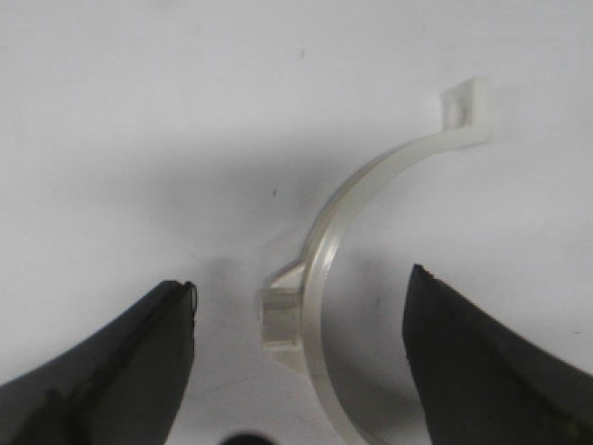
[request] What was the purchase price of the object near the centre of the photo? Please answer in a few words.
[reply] The photo cannot show this.
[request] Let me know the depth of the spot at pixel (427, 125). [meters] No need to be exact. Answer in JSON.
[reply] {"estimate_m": 0.17}
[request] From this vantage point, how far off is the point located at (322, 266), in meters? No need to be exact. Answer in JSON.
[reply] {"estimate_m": 0.15}
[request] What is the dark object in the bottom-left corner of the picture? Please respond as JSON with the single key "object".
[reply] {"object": "gripper finger"}
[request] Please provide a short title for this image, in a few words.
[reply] Curved White Part on a Pale Surface
